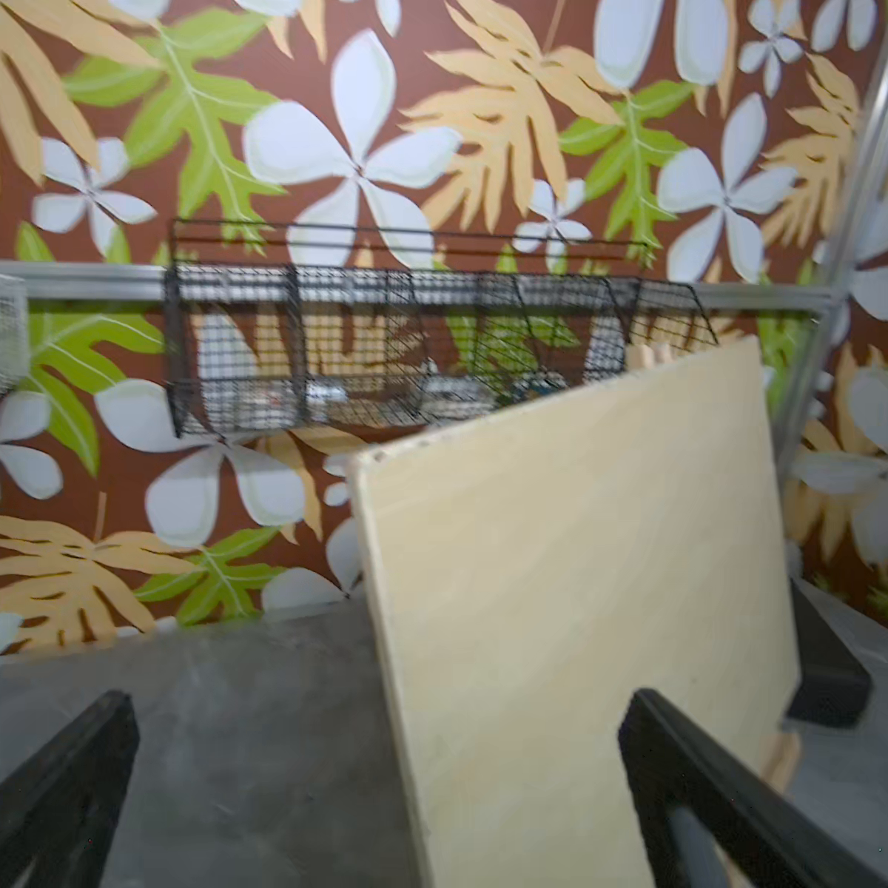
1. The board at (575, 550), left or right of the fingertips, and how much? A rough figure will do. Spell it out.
ninety-four millimetres to the right
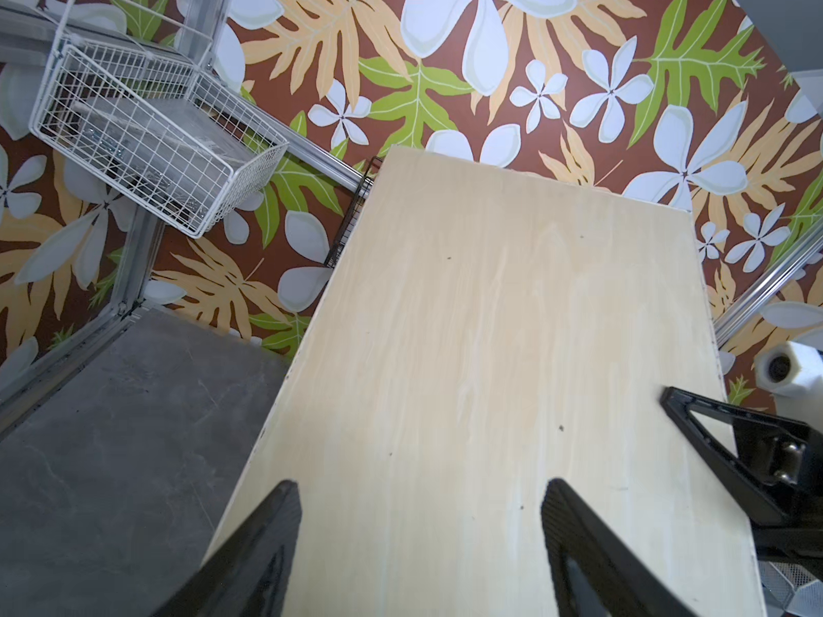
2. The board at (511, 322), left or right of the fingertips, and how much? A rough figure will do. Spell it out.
sixty-seven millimetres to the right
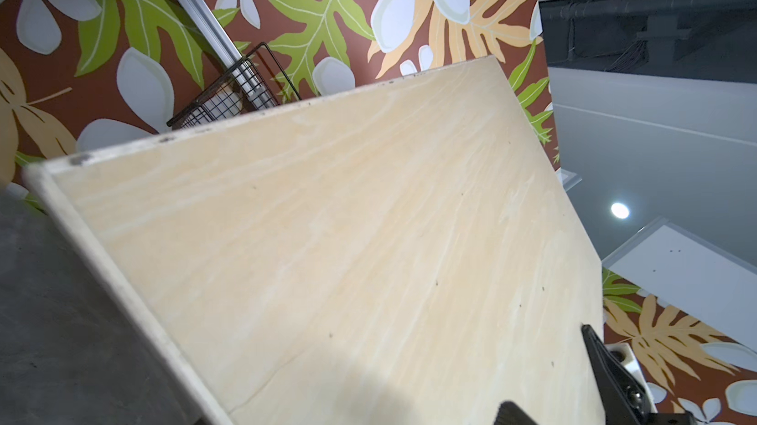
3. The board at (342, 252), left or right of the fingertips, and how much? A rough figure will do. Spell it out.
eight millimetres to the left
